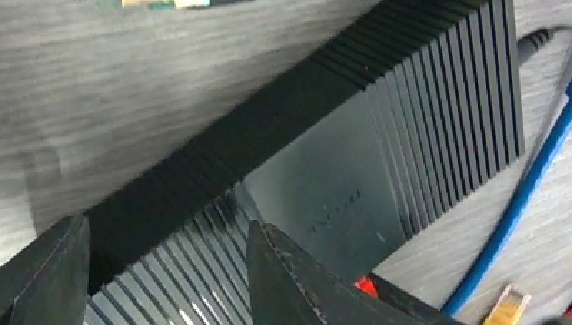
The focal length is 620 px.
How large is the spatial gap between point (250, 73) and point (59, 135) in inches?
2.17

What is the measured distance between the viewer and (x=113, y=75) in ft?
0.472

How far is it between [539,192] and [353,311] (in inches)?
9.84

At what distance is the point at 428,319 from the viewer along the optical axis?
24.1 cm

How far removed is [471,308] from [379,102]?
0.673 ft

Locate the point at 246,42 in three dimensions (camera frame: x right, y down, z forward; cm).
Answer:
(-1.1, -3.2, 16.3)

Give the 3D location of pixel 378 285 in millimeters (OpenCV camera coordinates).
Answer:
(33, 46, 242)

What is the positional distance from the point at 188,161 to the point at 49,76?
44 mm

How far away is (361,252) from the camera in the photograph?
19.3 centimetres

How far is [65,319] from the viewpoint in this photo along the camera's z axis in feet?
0.361

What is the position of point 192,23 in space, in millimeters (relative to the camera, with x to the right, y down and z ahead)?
(-23, -34, 150)

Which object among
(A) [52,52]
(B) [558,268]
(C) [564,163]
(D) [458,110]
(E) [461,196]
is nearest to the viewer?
(A) [52,52]

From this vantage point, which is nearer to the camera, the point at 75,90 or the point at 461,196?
the point at 75,90

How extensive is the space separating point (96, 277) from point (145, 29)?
61mm

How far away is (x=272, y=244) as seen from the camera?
119 millimetres

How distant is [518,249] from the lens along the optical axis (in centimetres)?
33.5

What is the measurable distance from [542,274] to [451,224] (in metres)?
0.120

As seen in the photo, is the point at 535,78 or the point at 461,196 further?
the point at 535,78

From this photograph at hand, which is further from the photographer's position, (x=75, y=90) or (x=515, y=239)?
(x=515, y=239)

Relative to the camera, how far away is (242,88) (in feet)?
0.559

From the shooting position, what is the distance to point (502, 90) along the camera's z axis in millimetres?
196

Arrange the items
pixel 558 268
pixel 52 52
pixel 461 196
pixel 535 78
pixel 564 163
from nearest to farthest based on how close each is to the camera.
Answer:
pixel 52 52 → pixel 461 196 → pixel 535 78 → pixel 564 163 → pixel 558 268

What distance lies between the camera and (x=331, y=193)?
0.173 m
